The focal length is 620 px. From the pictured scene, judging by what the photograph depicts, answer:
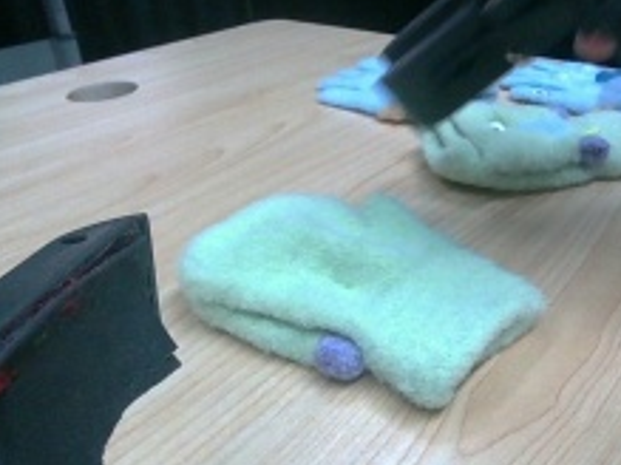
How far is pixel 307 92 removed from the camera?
0.446m

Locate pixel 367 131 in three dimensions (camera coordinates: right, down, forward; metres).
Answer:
(0.035, -0.060, 0.368)

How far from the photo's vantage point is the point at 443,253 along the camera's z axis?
21.3 centimetres

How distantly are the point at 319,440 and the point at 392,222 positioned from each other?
9.2 centimetres

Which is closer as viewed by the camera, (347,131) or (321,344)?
(321,344)

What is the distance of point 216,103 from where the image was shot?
43.4 centimetres

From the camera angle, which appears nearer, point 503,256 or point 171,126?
point 503,256

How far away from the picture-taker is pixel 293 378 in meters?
0.195

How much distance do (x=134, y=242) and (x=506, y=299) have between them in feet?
0.437

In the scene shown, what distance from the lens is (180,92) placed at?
46.7cm

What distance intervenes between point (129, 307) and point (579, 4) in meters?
0.131

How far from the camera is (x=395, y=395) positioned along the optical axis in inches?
7.21

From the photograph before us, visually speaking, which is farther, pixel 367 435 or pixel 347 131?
pixel 347 131

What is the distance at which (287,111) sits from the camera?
1.339 ft

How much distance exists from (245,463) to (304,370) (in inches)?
1.48

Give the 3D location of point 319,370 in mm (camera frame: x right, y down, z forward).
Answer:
(3, 42, 190)

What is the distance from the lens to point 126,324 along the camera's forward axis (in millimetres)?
88

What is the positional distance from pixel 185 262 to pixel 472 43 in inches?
4.65

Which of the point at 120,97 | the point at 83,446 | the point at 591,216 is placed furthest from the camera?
the point at 120,97

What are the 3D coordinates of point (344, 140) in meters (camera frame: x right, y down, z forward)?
(0.021, -0.054, 0.359)

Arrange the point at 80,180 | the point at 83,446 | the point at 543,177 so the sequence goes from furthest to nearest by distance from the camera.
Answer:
the point at 80,180 → the point at 543,177 → the point at 83,446

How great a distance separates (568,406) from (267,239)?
0.112m

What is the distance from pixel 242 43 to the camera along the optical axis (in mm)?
587
